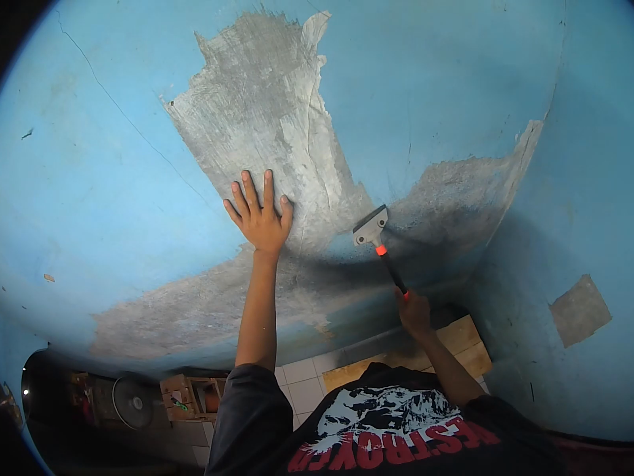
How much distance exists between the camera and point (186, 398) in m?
1.069

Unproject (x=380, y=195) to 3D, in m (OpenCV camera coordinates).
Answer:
(0.137, -0.094, 0.516)

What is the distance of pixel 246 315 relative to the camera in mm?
415

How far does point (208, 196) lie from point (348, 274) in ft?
1.746

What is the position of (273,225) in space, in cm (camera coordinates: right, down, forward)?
(-8.3, -2.4, 45.6)

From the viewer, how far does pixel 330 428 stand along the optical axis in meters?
0.301

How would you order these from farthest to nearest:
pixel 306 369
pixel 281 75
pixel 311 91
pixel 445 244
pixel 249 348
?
pixel 306 369
pixel 445 244
pixel 249 348
pixel 311 91
pixel 281 75

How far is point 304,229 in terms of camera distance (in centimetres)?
54.1

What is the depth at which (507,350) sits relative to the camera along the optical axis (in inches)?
39.49

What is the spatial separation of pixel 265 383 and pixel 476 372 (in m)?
1.537

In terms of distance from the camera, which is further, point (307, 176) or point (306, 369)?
point (306, 369)

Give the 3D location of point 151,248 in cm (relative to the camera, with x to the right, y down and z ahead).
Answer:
(-36.6, 2.0, 44.8)

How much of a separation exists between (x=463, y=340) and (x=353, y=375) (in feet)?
2.415

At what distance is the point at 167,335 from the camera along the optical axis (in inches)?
33.68

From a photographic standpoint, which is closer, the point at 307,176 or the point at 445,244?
the point at 307,176

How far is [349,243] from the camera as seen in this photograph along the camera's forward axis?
63.8cm

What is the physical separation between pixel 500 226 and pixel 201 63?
3.606 ft

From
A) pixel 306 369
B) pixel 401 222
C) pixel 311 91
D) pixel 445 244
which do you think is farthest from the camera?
pixel 306 369

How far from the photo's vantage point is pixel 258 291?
43.2 centimetres

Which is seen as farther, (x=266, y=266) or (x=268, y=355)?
(x=266, y=266)

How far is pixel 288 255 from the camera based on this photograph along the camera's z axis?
60.9cm

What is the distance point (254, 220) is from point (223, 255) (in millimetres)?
157

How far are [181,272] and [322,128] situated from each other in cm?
47.5
